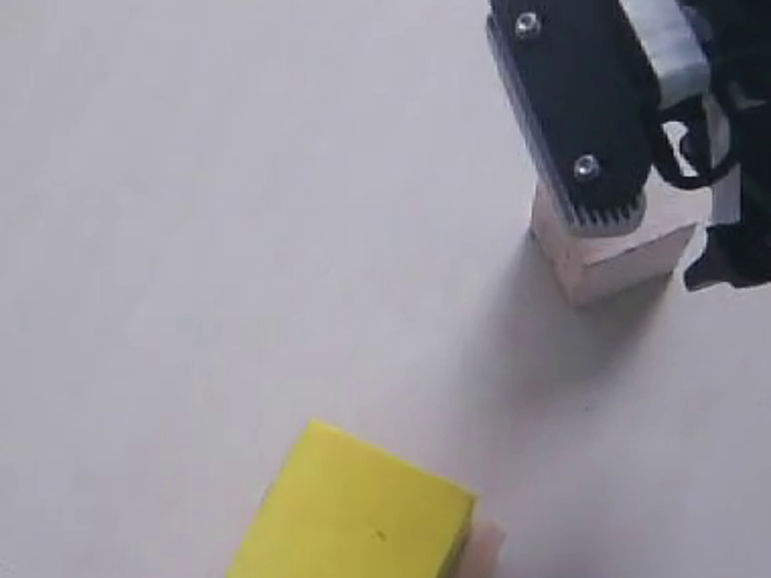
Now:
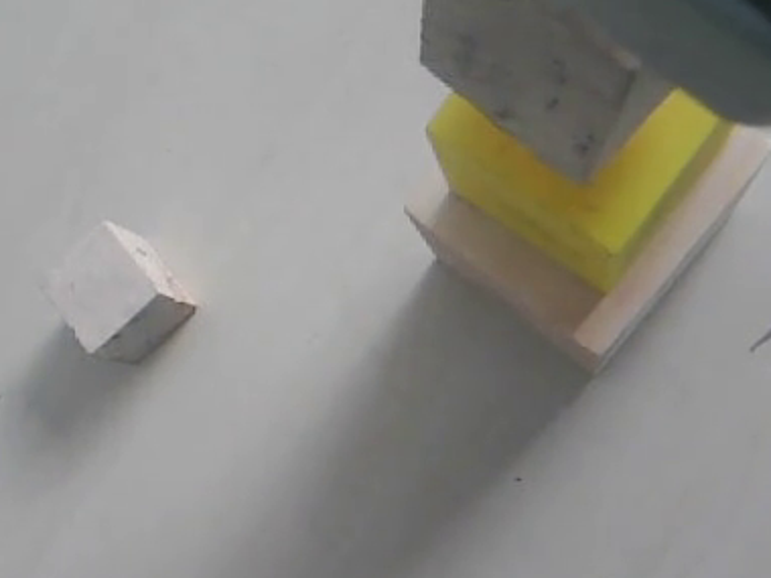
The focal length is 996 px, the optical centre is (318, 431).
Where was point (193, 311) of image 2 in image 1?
out of view
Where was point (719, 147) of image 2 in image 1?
[463, 547]
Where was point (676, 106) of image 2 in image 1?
[417, 542]
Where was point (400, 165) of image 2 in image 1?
[213, 553]
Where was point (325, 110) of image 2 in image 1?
[140, 512]
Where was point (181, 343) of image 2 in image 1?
out of view
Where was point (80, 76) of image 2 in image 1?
out of view
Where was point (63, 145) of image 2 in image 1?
out of view
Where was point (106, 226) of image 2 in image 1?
out of view
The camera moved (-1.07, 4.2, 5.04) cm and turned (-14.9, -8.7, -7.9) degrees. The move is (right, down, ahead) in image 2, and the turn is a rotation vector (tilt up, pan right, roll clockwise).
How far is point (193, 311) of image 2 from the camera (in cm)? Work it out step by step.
In image 1: out of view, so can't triangulate
Depth by eye ≈ 42.6 cm
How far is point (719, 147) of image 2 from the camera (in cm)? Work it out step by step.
In image 1: (463, 547)
Lens distortion: small
With the camera's turn undone = (463, 547) rotated by (14.9, 8.7, 7.9) degrees = (623, 317)
Parallax in y = 317 − 147 = 170 px
Pixels from centre = 317 − 431 = -114 px
Depth = (focal length × move down − pixels from centre × move ahead) / parallax = (996 × 4.2 − (-114) × 5.04) / 170 = (4183.2 − (-574.56)) / 170 = 4757.76 / 170 = 28.0 cm
